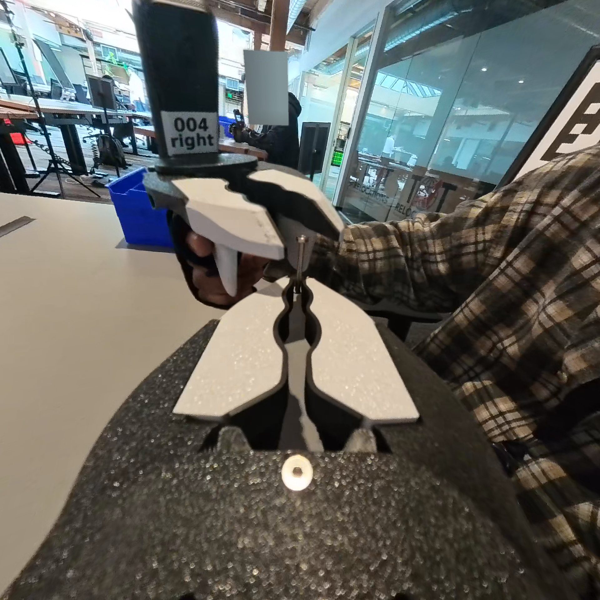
Question: Is pixel (351, 273) nearer to the point the photo was taken from than pixel (211, 340)?
a. No b. Yes
Answer: a

Question: Is pixel (461, 207) nearer to the point the photo was taken from than pixel (575, 80)?
a. Yes b. No
Answer: a

Question: Is pixel (243, 141) nearer to the point the photo was taken from than pixel (397, 172)?
a. No b. Yes
Answer: b

